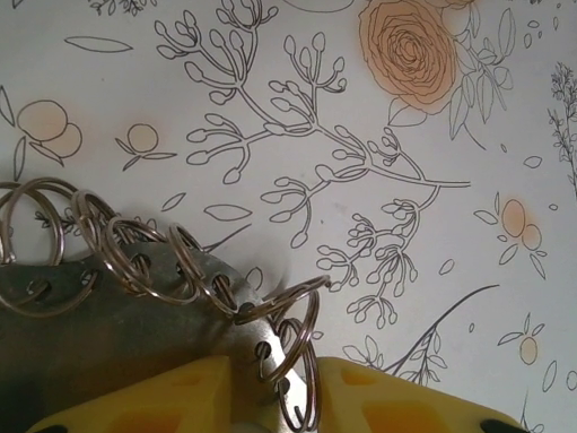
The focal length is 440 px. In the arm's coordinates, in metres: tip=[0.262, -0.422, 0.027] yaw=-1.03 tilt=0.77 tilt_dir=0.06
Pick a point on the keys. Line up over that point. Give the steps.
Keys: at (125, 256)
Going straight down, the gripper lands at: (261, 372)
Gap right in the picture ≈ -0.032 m
Gap up in the picture ≈ 0.025 m
Picture right, in the arm's axes = (cos(yaw), sin(yaw)) = (cos(-1.03), sin(-1.03)) = (0.515, -0.857)
Picture up, in the arm's axes = (-sin(yaw), cos(yaw)) = (0.857, 0.515)
Move = gap right × picture right + gap up × picture up = -0.032 × (0.515, -0.857) + 0.025 × (0.857, 0.515) = (0.005, 0.040) m
Goal = tip + move = (0.262, -0.422) + (0.005, 0.040) = (0.267, -0.382) m
Distance to move = √(0.005² + 0.040²) = 0.040 m
Lined up before moving (within 0.02 m)? 0.040 ≥ 0.02, so no
